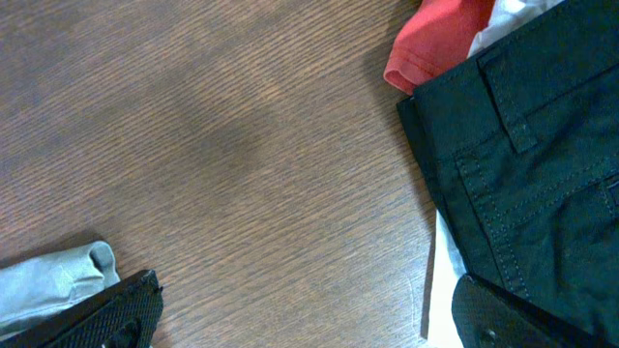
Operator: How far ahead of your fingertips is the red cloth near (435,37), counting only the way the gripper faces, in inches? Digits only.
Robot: 4.9
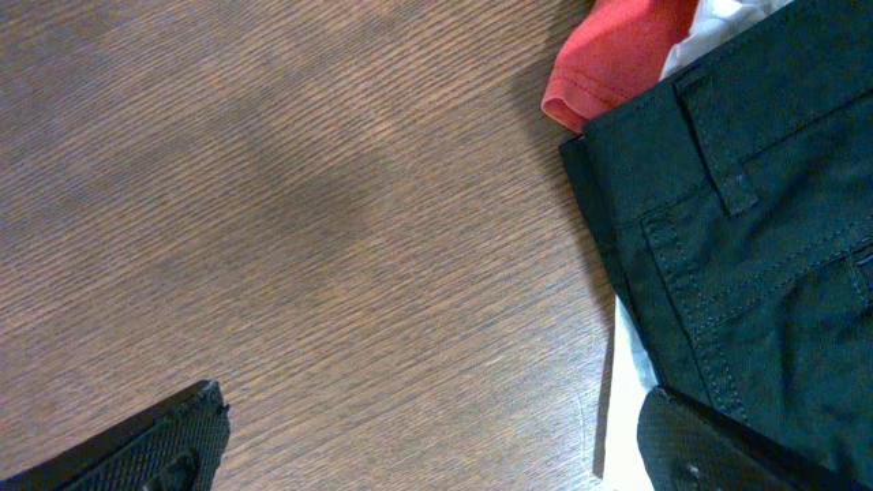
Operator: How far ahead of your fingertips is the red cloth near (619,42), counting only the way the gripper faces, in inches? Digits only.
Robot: 4.9
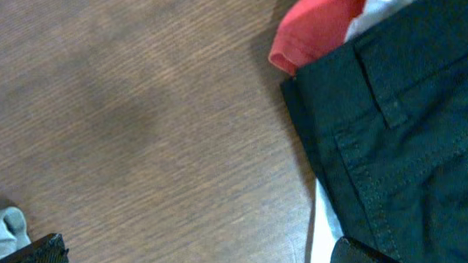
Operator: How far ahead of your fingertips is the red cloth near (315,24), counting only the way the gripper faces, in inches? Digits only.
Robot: 4.9
